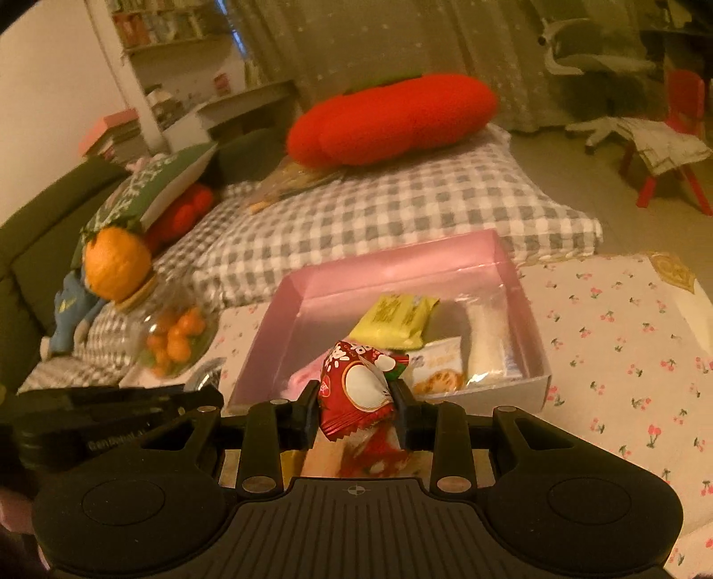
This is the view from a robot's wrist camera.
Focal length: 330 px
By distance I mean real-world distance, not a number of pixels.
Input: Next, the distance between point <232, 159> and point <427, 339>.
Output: 760 mm
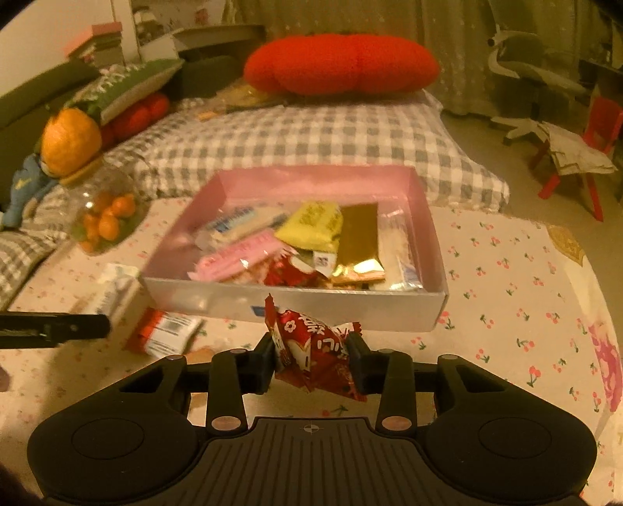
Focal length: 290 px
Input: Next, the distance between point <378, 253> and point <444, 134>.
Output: 258 mm
